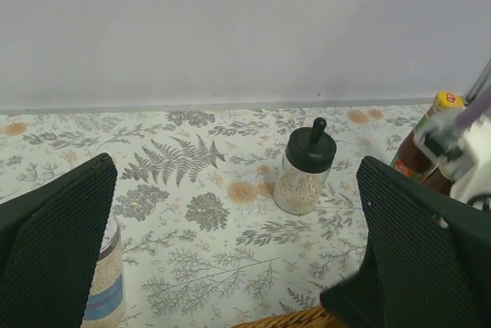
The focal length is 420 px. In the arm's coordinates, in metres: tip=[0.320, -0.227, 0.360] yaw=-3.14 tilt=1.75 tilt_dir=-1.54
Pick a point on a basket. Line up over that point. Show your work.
Basket: pixel (320, 323)
Where the gripper would land: below the image
Error right in the image ≈ 0.124 m
Error up in the image ≈ 0.080 m
Image right, in the arm's axes = (cos(yaw), sin(yaw)) = (cos(-3.14), sin(-3.14)) = (-1.000, -0.002)
Image up, in the arm's axes = (-sin(yaw), cos(yaw)) = (0.002, -1.000)
Move = error right × image right + error up × image up = 0.124 × (-1.000, -0.002) + 0.080 × (0.002, -1.000) = (-0.124, -0.080) m
Goal = tip + move = (0.320, -0.227) + (-0.124, -0.080) = (0.196, -0.307) m
Length of the move = √((-0.124)² + (-0.080)²) = 0.148 m
Lined up before moving (within 0.02 m)? 0.148 ≥ 0.02, so no
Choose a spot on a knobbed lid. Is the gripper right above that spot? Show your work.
Knobbed lid: pixel (312, 146)
Where the gripper would land: below the image
Error right in the image ≈ 0.125 m
Error up in the image ≈ 0.275 m
Image right, in the arm's axes = (cos(yaw), sin(yaw)) = (cos(-3.14), sin(-3.14)) = (-1.000, -0.002)
Image up, in the arm's axes = (-sin(yaw), cos(yaw)) = (0.002, -1.000)
Move = error right × image right + error up × image up = 0.125 × (-1.000, -0.002) + 0.275 × (0.002, -1.000) = (-0.124, -0.275) m
Goal = tip + move = (0.320, -0.227) + (-0.124, -0.275) = (0.196, -0.502) m
Length of the move = √((-0.124)² + (-0.275)²) = 0.302 m
Lined up (within 0.02 m)? 0.302 ≥ 0.02, so no
